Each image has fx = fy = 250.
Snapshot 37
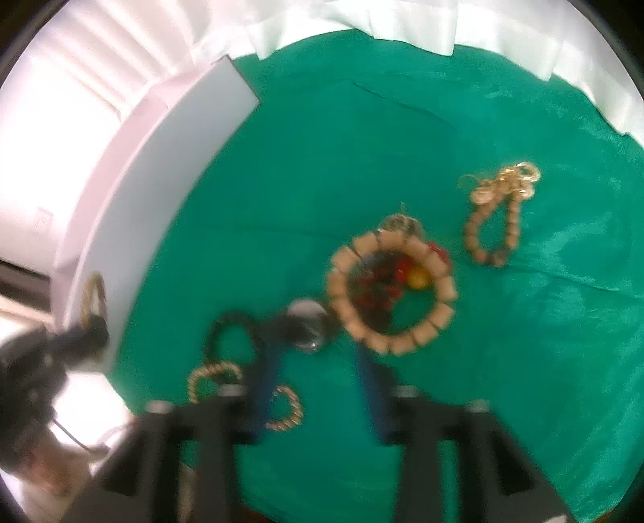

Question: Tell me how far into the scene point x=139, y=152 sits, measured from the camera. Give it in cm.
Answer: 19.6 cm.

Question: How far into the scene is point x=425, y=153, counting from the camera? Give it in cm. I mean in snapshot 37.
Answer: 19.7 cm.

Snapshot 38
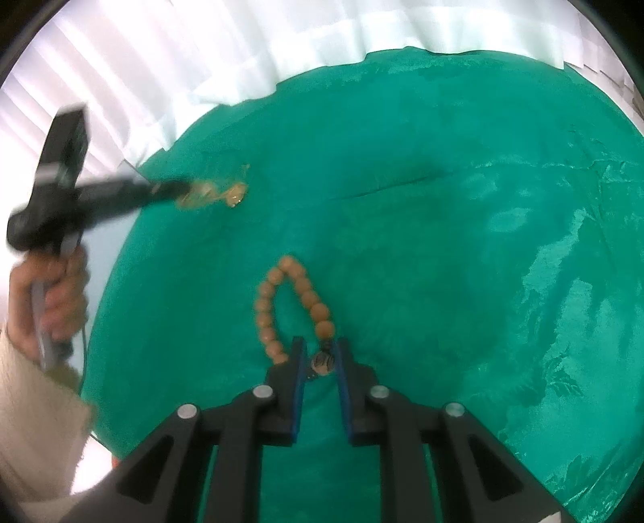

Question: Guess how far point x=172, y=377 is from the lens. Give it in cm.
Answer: 16.1 cm.

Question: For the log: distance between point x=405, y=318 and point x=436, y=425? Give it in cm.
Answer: 5.8 cm.

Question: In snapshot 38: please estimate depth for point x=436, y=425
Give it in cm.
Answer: 6.2 cm.

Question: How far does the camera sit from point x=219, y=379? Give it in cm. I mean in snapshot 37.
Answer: 20.0 cm.

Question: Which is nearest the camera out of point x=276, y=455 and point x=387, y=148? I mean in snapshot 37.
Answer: Point x=276, y=455.

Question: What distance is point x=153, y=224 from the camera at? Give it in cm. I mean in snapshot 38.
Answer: 30.9 cm.

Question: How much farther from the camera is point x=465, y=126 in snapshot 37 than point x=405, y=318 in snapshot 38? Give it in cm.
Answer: 7.6 cm.

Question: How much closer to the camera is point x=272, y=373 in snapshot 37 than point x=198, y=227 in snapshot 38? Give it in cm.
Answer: 15.4 cm.

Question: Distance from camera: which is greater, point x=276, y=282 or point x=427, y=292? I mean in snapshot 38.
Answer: Point x=276, y=282.

